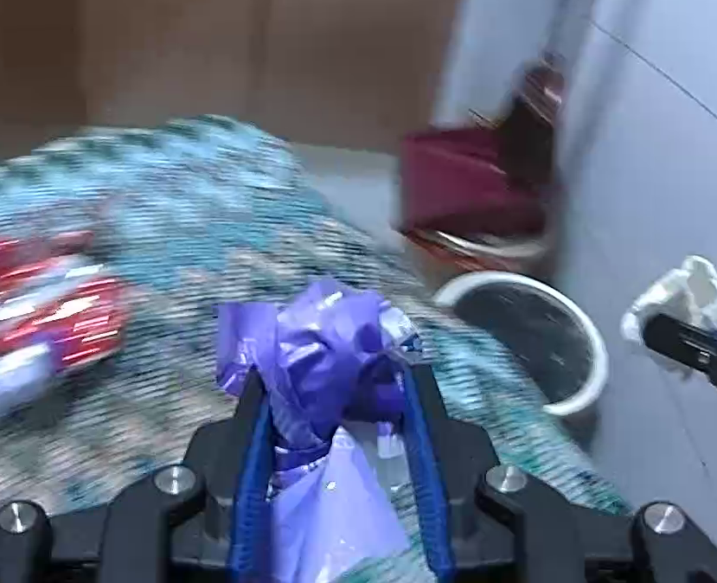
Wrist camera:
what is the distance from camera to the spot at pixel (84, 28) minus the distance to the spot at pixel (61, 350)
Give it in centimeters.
77.3 cm farther.

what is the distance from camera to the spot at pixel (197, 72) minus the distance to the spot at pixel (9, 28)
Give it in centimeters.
42.6 cm farther.

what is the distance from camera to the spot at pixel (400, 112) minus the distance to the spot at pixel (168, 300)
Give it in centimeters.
91.5 cm farther.

